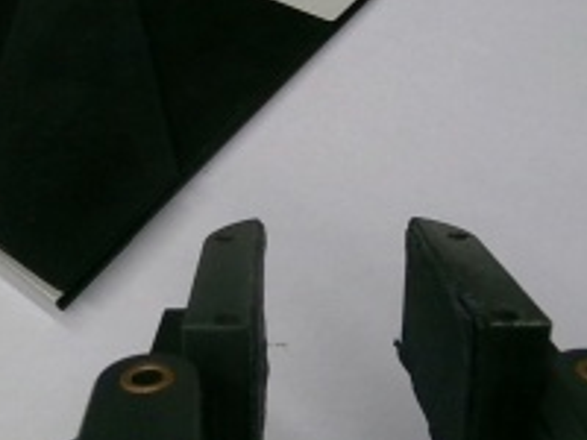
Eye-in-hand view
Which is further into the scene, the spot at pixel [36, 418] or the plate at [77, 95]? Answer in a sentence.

Between the spot at pixel [36, 418] and the plate at [77, 95], the more distant from the lens is the plate at [77, 95].

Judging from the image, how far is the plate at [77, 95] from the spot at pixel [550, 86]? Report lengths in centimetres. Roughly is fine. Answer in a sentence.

distance from the plate at [77, 95] to the spot at pixel [550, 86] is roughly 15 cm

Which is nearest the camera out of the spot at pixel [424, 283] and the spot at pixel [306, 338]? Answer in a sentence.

Between the spot at pixel [424, 283] and the spot at pixel [306, 338], the one closer to the camera is the spot at pixel [424, 283].

